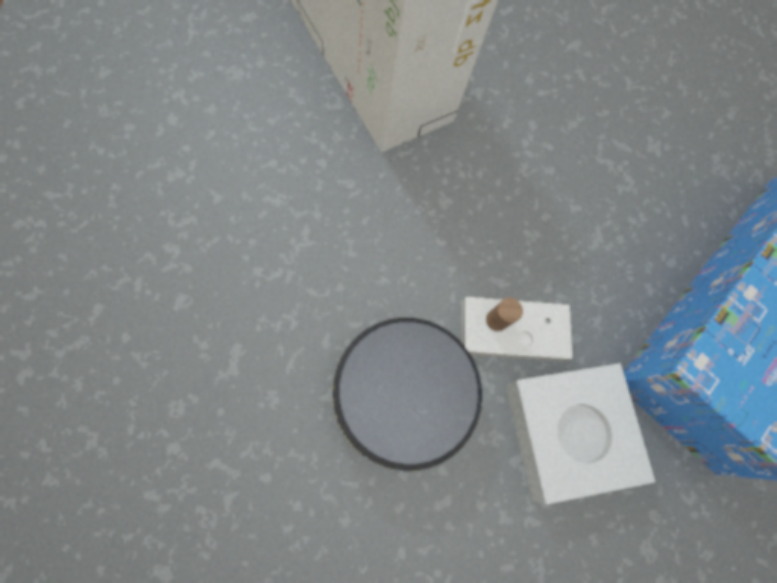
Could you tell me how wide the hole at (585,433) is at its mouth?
About 3 cm
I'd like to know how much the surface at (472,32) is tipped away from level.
About 90°
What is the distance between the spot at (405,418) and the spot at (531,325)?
About 11 cm
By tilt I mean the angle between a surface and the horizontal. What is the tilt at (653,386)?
About 90°
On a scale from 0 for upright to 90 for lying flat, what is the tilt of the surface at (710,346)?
About 90°
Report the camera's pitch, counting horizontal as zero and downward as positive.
About 72°
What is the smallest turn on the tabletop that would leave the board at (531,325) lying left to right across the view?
About 3°
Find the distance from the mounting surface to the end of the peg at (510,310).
About 3 cm
